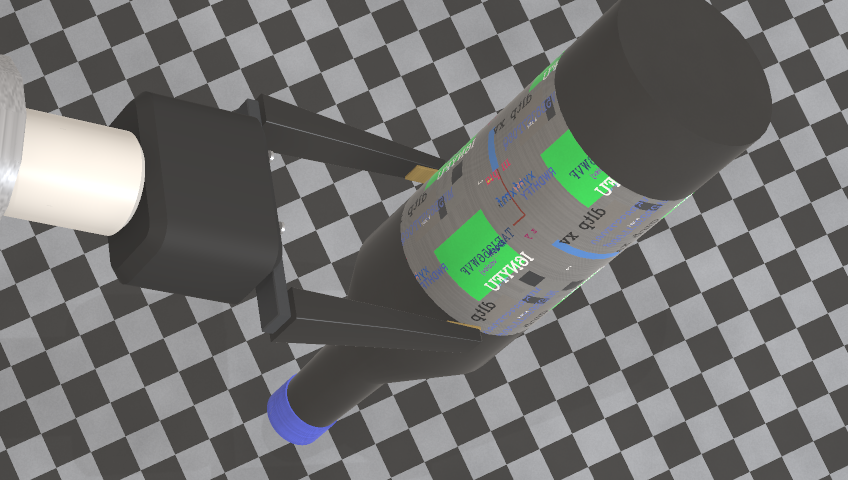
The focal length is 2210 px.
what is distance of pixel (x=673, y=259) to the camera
1.100 meters.
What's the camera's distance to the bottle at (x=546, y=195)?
0.867 meters.
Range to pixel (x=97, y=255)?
1.075 meters.
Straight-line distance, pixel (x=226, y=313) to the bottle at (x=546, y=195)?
0.259 meters.
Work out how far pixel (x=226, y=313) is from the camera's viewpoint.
1.075 meters.
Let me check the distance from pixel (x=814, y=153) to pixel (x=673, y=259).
0.092 meters.
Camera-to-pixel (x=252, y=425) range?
1.066 meters.
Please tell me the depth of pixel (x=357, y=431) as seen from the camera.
1.070 meters.
